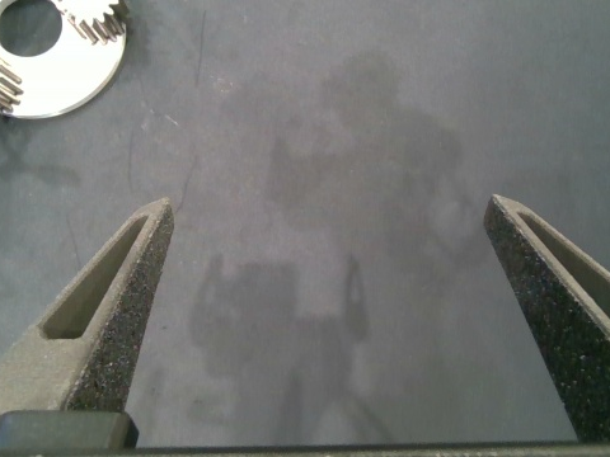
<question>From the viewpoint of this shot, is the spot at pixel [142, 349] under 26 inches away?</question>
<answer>yes</answer>
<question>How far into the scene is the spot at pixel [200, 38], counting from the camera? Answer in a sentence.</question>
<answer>By my estimate, the spot at pixel [200, 38] is 12.5 inches from the camera.</answer>
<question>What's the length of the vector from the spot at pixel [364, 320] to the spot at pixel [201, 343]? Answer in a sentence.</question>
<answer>distance from the spot at pixel [364, 320] to the spot at pixel [201, 343] is roughly 4.8 inches</answer>
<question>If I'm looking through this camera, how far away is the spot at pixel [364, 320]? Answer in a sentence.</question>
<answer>The spot at pixel [364, 320] sits 12.3 inches from the camera.</answer>
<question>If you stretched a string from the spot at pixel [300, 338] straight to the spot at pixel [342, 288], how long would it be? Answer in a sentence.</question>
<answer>Between the spot at pixel [300, 338] and the spot at pixel [342, 288], the distance is 1.9 inches.</answer>
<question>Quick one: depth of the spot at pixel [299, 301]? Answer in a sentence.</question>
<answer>In this image, the depth of the spot at pixel [299, 301] is roughly 12.2 inches.</answer>
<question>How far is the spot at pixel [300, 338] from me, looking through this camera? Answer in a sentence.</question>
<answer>The spot at pixel [300, 338] sits 12.1 inches from the camera.</answer>
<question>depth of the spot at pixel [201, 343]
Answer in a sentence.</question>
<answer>Seen from the camera, the spot at pixel [201, 343] lies at a depth of 11.8 inches.</answer>
